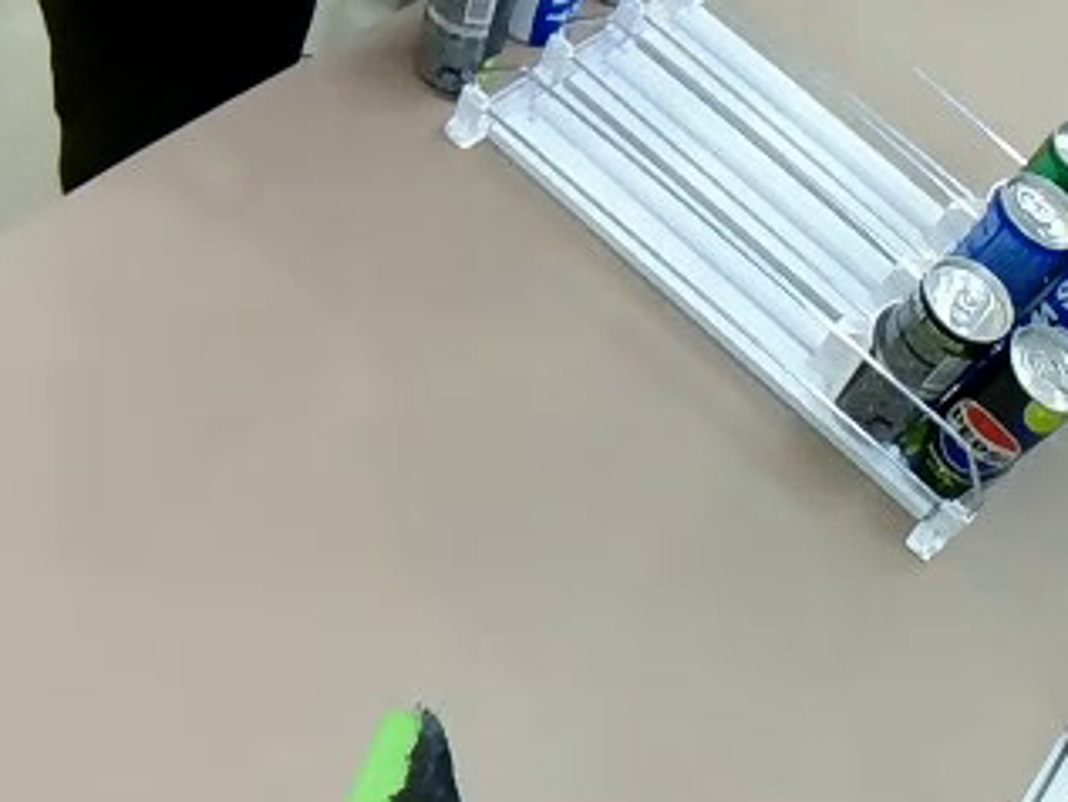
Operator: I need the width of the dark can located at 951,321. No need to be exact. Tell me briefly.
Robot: Close to 53 millimetres.
